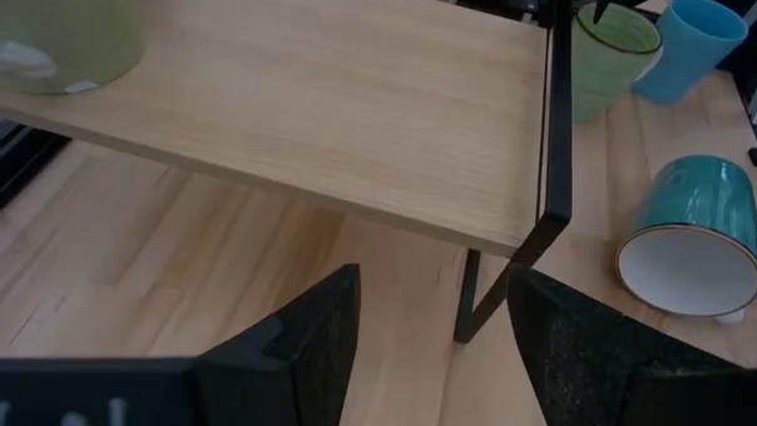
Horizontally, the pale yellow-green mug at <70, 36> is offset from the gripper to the left.
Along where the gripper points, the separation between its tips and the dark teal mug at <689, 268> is nineteen centimetres.
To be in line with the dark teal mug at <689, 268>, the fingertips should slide twenty-two centimetres to the right.
